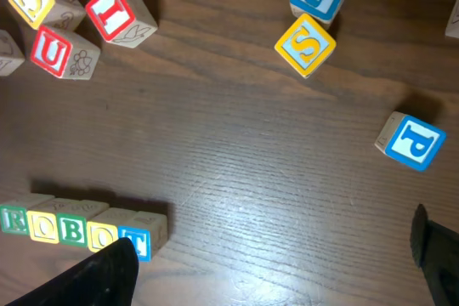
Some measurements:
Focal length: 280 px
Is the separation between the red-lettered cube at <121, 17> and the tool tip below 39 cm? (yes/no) yes
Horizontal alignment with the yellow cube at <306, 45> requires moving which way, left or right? right
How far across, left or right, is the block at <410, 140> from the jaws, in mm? right: 93 mm
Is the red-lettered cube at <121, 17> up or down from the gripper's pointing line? up
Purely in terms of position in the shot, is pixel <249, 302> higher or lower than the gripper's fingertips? lower
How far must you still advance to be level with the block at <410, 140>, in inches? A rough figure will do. approximately 4 in
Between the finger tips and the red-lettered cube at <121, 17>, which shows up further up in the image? the red-lettered cube at <121, 17>
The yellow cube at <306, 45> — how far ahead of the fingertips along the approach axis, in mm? approximately 118 mm
